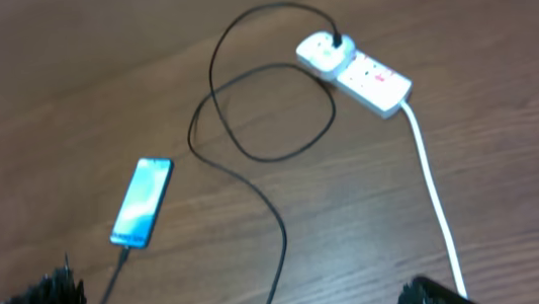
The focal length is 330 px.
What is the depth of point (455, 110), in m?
0.460
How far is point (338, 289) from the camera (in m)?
0.410
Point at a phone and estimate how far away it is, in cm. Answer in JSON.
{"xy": [149, 182], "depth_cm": 57.5}
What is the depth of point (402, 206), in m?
0.429
